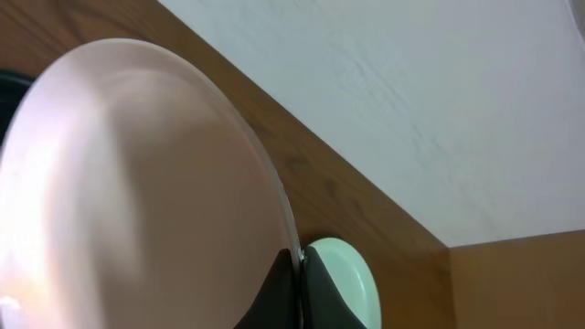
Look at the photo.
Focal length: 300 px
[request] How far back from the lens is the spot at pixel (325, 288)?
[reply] Estimated at 2.6 in.
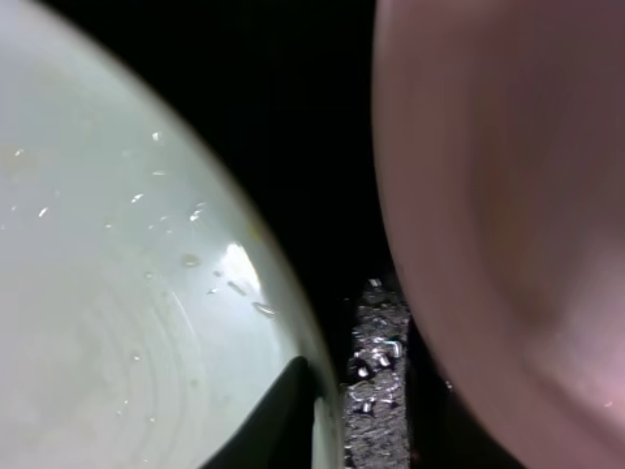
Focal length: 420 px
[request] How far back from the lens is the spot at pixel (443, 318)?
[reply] Estimated at 3.1 in.
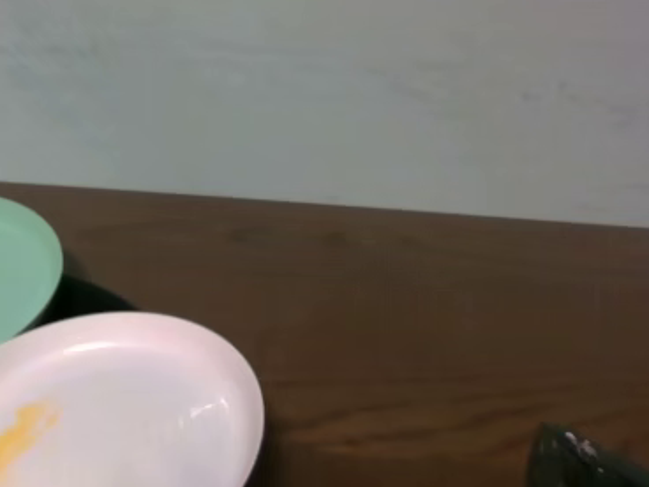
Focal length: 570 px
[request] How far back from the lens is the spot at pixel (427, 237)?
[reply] Estimated at 23.3 in.
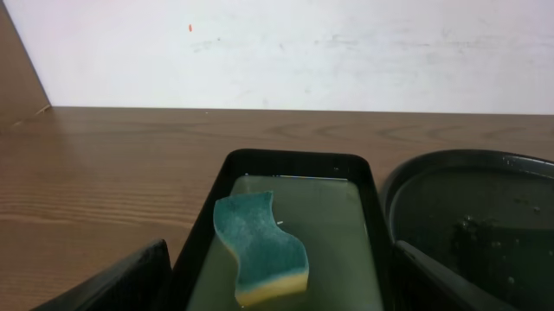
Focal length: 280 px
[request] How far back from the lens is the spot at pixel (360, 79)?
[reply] Estimated at 22.0 in.
